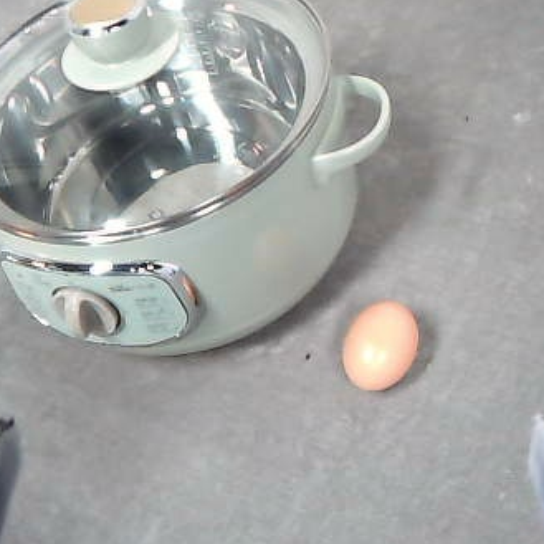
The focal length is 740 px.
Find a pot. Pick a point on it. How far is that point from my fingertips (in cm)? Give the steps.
Where the fingertips would meet: at (292, 439), depth ≈ 13.4 cm
Pot: at (248, 255), depth ≈ 41.8 cm
Ahead = object depth - fingertip depth = 41.8 - 13.4 = 28.4 cm
Right of the fingertips ≈ -2.5 cm
Down from the fingertips ≈ -4.9 cm
Total distance = √(ahead² + right² + down²) = √(28.4² + (-2.5)² + (-4.9)²) = 28.9 cm
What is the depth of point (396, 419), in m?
0.444
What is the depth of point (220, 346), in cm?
49.6
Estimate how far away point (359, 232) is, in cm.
52.8
